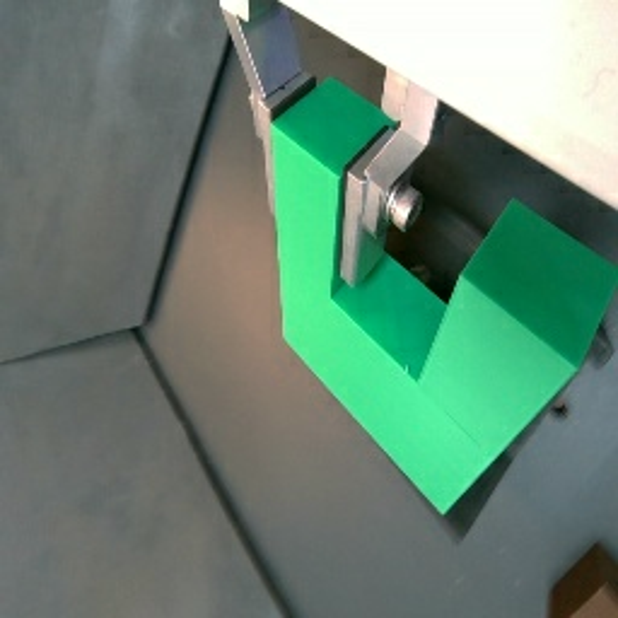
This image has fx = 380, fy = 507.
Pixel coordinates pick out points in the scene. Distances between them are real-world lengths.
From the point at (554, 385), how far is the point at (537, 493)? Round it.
The vector from the point at (554, 385) to the point at (537, 493) has a length of 11 centimeters.
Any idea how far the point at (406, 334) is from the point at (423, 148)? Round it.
The estimated distance from the point at (423, 148) to the point at (406, 334) is 5 centimeters.
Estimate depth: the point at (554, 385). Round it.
From the lens, the point at (554, 385) is about 9 centimeters away.
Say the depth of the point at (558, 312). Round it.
The depth of the point at (558, 312) is 9 centimeters.
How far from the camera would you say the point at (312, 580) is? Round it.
The camera is separated from the point at (312, 580) by 26 centimeters.
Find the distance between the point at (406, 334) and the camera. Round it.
In this image, the depth of the point at (406, 334) is roughly 14 centimeters.
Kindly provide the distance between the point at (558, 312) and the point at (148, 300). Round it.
The point at (558, 312) and the point at (148, 300) sit about 33 centimeters from each other.
